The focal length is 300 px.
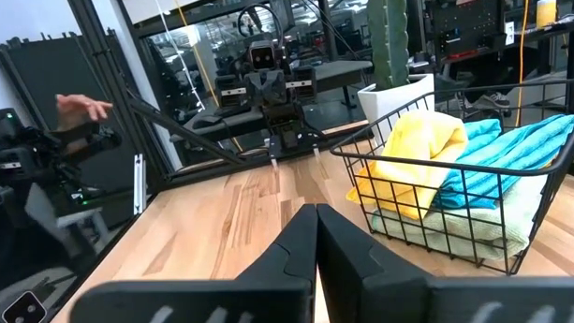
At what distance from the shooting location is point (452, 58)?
2149mm

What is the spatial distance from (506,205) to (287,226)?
28.2 cm

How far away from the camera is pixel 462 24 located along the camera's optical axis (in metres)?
2.10

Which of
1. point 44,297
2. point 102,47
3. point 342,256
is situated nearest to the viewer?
point 342,256

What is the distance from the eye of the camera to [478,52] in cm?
215.5

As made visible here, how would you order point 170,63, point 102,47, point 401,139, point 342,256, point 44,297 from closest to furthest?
point 342,256
point 401,139
point 44,297
point 102,47
point 170,63

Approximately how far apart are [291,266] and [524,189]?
331mm

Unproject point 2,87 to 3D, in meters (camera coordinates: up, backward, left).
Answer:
(0.517, -2.137, 1.996)

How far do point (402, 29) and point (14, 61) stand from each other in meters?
2.69

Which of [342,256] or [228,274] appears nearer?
[342,256]

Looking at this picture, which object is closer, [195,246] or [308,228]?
[308,228]

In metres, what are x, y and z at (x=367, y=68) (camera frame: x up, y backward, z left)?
(0.367, -1.205, -0.320)

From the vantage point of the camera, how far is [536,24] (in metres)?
2.23

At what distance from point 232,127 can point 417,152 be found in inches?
33.12

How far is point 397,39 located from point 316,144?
29.4 centimetres

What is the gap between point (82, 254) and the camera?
54.8 cm

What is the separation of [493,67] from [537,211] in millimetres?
2572

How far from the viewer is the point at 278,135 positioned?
2.545ft

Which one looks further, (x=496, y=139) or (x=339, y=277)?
(x=496, y=139)

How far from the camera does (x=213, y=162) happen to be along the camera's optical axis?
2.756ft

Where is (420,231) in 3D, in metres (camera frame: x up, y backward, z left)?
(-0.080, -0.340, -0.151)

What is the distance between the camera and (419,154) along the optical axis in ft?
1.11

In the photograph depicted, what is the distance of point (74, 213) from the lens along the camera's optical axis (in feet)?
2.53
